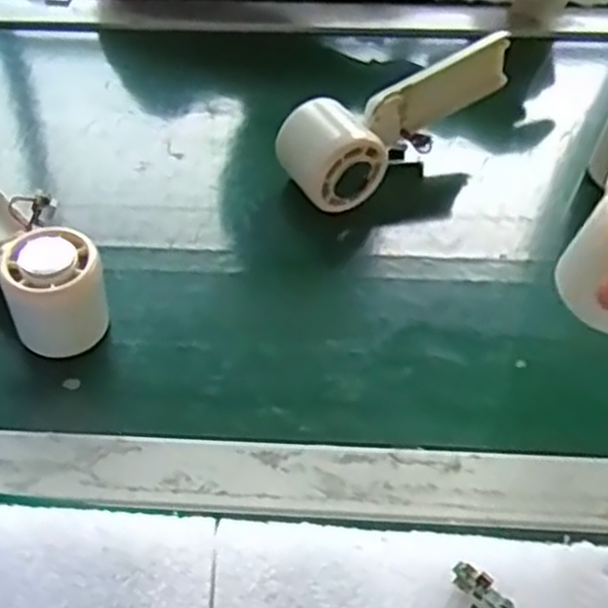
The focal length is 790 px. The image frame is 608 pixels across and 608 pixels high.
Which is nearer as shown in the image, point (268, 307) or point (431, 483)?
point (431, 483)

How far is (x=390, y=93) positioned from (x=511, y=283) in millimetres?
145

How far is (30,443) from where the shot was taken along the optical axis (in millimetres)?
404

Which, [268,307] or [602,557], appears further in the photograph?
[268,307]

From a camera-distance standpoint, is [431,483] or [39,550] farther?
[431,483]

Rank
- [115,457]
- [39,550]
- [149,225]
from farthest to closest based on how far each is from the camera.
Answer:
[149,225]
[115,457]
[39,550]

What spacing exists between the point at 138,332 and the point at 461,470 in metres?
0.199

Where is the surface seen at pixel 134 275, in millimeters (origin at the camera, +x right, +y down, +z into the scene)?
(-108, -18, 491)

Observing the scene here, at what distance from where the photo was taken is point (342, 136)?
51.2 cm

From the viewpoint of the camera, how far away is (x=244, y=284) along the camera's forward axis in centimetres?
49.0

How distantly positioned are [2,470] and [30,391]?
0.053m

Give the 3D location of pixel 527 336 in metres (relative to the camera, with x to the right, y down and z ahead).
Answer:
(0.128, 0.020, 0.481)

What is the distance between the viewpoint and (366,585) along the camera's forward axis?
0.337 meters

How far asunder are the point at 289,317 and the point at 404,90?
0.176 m

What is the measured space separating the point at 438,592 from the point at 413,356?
156 millimetres

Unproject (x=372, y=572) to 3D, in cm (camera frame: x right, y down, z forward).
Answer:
(2.9, 11.7, 34.1)

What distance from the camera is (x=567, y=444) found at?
45.1 centimetres

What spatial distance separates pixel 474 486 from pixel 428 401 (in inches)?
2.28

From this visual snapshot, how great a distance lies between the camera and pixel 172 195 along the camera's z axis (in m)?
0.543

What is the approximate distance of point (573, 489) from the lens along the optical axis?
0.413m

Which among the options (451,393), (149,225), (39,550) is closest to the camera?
(39,550)

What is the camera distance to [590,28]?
0.732m

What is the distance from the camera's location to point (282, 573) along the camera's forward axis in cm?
33.4
